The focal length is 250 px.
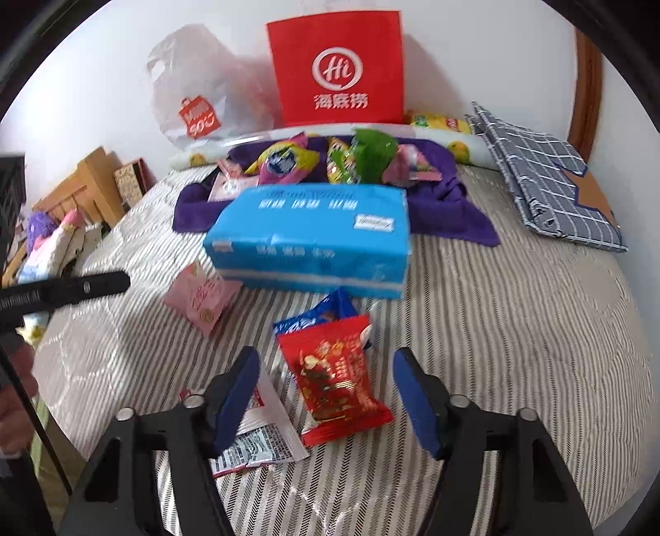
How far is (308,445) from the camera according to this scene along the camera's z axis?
0.437 ft

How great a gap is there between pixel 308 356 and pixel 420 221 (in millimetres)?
172

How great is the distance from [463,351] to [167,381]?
230 millimetres

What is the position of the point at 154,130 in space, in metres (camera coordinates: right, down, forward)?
(-0.528, -0.480, 0.534)

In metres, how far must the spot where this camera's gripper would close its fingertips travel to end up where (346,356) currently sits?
0.013

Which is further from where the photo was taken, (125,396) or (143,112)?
(143,112)

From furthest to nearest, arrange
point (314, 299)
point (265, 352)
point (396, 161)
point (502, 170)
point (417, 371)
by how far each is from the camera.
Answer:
1. point (502, 170)
2. point (396, 161)
3. point (314, 299)
4. point (265, 352)
5. point (417, 371)

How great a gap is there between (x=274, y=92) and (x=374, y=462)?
2.053 feet

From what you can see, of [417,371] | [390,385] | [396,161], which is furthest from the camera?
[396,161]

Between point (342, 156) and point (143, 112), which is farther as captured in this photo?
point (143, 112)

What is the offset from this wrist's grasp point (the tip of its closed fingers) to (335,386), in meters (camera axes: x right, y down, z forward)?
(0.004, 0.018, 0.002)

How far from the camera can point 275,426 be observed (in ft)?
0.435

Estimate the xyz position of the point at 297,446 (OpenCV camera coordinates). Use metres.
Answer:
(-0.017, 0.095, 0.129)

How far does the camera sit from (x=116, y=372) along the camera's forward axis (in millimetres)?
170

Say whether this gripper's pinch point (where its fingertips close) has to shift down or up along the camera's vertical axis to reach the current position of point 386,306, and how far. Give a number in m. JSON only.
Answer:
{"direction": "up", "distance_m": 0.021}

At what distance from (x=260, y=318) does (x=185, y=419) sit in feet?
0.449

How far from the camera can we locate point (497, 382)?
0.141 metres

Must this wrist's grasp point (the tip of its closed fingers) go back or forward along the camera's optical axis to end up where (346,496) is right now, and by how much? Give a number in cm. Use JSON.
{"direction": "back", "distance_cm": 1.8}

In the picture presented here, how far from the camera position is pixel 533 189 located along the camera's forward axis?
22.9 cm

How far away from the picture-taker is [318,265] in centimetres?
17.8

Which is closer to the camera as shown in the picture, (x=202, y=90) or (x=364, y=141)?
(x=364, y=141)

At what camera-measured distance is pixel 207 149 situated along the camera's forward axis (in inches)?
16.19

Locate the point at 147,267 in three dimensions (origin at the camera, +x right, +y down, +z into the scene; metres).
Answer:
(-0.223, -0.024, 0.260)

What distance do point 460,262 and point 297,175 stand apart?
8.44 inches

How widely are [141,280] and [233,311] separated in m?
0.153

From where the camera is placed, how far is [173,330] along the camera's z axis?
0.195 meters

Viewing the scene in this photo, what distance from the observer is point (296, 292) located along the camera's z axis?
0.692 feet
